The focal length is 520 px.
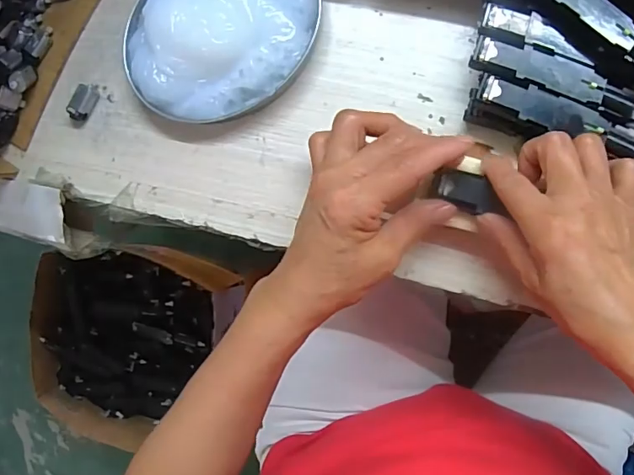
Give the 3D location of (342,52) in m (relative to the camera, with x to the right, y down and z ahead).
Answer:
(0.014, -0.126, 0.338)

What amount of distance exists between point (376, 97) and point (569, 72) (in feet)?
0.41

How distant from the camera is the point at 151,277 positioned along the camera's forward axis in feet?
2.42

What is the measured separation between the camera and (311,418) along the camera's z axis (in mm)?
439

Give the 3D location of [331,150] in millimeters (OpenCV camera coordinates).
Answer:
(7, -48, 286)

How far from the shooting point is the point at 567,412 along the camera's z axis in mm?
415

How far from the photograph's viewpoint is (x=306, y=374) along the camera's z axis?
1.481ft

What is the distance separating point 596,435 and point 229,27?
1.505 ft

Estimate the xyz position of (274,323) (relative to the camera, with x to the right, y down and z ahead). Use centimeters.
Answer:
(-2.3, 4.6, 27.8)

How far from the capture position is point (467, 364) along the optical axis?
0.50 metres

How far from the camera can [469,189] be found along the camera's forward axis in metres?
0.29

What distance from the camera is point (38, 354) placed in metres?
0.72

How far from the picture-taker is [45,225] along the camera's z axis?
377mm

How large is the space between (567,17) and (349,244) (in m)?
0.19

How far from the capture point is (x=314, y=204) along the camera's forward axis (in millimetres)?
268
